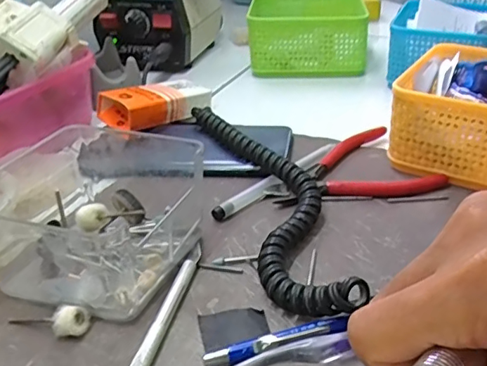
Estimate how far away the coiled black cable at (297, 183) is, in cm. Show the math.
Edges: (207, 107), (312, 317)
Physical size ≈ 15.6 cm
Size in the image = √((312 - 207)² + (317 - 107)²) = 235 px
Focal length ≈ 530 px
Depth = focal length · physical size / size in the image = 530 · 15.6 / 235 = 35.2 cm
